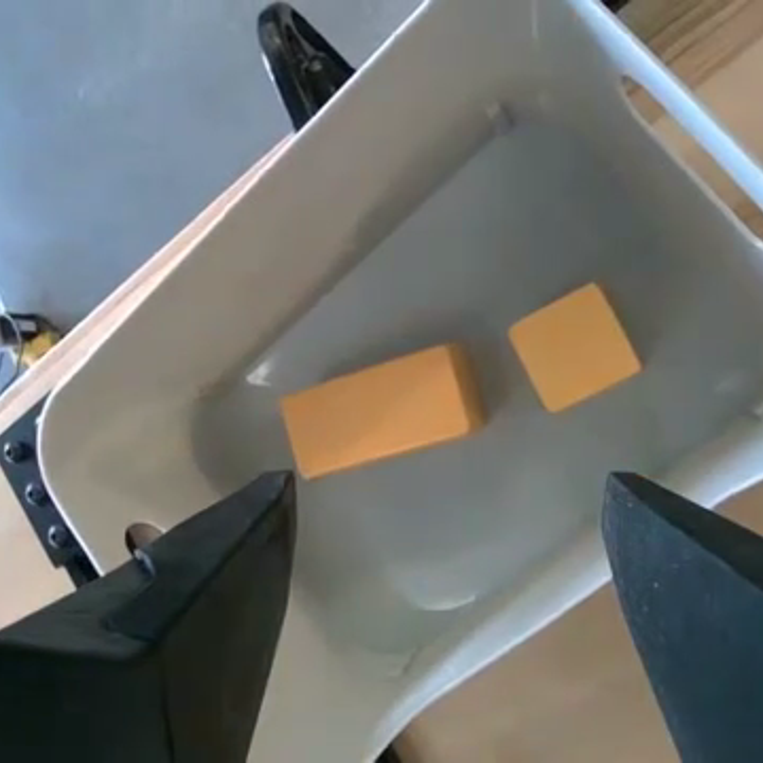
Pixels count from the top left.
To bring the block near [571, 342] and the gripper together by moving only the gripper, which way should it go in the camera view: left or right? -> right
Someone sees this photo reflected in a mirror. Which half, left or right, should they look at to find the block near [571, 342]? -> left
